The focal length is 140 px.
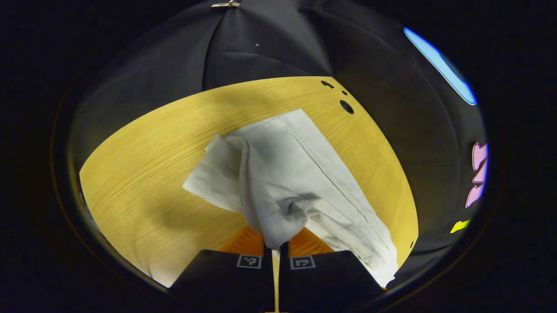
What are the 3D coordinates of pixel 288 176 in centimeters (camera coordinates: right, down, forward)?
(1.3, 2.5, 17.1)

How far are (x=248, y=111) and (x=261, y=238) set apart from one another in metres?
0.181

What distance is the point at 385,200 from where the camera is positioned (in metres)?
0.233

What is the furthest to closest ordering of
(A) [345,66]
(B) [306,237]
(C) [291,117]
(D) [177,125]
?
(A) [345,66]
(C) [291,117]
(D) [177,125]
(B) [306,237]

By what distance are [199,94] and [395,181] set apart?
0.500 m

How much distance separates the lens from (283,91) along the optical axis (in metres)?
0.237

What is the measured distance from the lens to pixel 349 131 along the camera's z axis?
265 mm

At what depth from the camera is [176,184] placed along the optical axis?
11.7 centimetres

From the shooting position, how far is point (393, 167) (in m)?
0.303

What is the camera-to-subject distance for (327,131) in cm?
23.5

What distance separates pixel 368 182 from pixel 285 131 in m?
0.194

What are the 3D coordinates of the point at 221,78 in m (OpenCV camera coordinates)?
(-0.194, -0.313, 0.371)

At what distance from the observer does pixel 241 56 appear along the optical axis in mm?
333

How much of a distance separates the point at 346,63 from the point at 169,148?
1.586ft

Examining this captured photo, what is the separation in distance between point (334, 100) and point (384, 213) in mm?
328

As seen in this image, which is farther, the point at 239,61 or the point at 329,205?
the point at 239,61

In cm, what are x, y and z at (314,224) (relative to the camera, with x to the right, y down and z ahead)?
(4.6, 9.4, 15.4)

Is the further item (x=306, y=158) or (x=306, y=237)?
(x=306, y=158)

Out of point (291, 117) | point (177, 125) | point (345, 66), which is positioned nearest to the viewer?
point (177, 125)

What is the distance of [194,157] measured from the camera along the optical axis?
13.7 cm

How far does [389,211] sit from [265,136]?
330 millimetres

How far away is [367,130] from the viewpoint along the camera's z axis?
1.010ft
